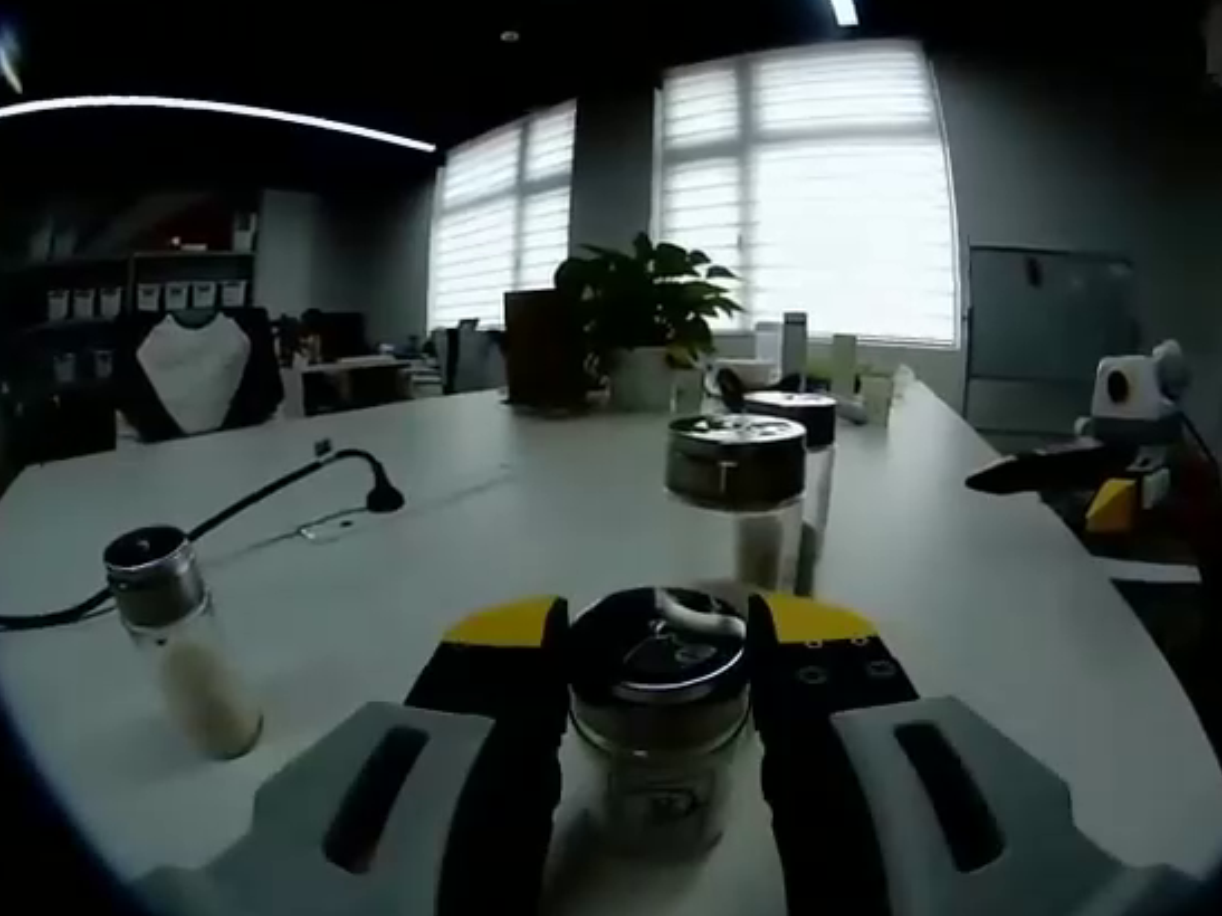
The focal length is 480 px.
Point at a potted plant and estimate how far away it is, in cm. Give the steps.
Position in the image: (644, 302)
Edges: (567, 260), (697, 358)
Apparent span = √((697 - 567)² + (358 - 260)²) = 163 px
Physical span ≈ 34.0 cm
Distance = focal length × physical span / apparent span = 480 × 34.0 / 163 = 100.1 cm
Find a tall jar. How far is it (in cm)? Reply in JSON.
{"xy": [733, 463], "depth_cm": 15.9}
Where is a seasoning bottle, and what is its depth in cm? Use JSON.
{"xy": [814, 409], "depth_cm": 24.2}
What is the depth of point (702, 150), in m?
2.485
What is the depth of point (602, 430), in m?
0.768
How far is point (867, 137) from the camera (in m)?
2.050
